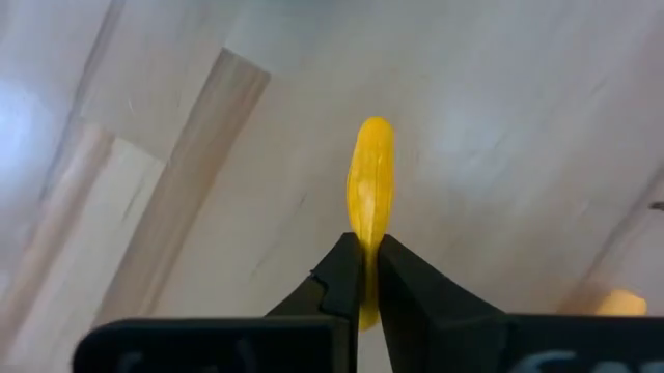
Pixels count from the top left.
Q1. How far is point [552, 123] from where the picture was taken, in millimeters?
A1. 128 mm

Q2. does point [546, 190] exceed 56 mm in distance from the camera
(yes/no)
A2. yes

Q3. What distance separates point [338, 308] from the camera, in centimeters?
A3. 6.1 cm

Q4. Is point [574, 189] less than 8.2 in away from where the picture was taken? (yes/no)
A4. yes

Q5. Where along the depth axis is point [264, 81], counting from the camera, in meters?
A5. 0.139 m

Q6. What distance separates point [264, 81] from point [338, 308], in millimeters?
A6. 107 mm

